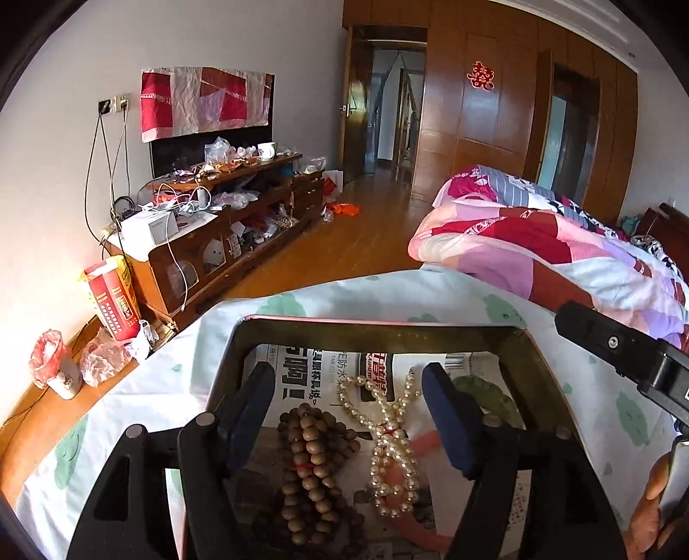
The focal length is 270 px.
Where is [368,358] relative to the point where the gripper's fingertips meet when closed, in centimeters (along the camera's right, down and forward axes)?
(1.5, 0.7, 4.6)

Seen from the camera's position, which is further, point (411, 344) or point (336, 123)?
point (336, 123)

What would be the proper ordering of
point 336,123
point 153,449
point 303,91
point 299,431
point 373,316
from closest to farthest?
point 153,449 < point 299,431 < point 373,316 < point 303,91 < point 336,123

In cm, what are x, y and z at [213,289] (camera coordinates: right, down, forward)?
(-60.1, -3.3, 109.1)

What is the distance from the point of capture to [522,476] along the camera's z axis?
0.365 ft

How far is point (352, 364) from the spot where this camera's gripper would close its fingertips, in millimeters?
44

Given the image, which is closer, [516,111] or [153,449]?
[153,449]

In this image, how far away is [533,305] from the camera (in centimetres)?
24.9

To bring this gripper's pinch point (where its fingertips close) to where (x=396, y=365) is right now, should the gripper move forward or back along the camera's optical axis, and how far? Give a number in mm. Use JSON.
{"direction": "forward", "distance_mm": 46}

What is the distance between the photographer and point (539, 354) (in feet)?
0.466

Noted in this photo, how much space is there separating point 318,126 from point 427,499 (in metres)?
2.707

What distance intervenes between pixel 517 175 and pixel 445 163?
0.809 m

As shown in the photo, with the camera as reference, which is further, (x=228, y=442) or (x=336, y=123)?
(x=336, y=123)

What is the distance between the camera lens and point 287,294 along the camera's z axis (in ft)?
0.765

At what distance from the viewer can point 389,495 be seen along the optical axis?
10.4 cm

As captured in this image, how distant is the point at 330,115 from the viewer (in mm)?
2268

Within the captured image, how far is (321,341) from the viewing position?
165 millimetres

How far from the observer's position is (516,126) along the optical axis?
1.871 metres

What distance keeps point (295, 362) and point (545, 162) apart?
3895 mm

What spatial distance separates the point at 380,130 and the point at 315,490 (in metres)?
4.381

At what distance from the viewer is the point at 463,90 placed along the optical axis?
1.889 metres

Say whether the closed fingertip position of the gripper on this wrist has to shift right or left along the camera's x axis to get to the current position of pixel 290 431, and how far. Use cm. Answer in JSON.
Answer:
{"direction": "left", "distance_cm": 2.9}

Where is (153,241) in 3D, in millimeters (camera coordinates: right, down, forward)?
(-647, -184, 698)

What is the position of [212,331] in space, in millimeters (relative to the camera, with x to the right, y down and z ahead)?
(-105, 27, 188)

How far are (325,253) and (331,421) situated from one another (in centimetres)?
147.2

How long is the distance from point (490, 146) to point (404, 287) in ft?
9.240

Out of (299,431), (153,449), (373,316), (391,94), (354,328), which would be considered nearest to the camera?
(153,449)
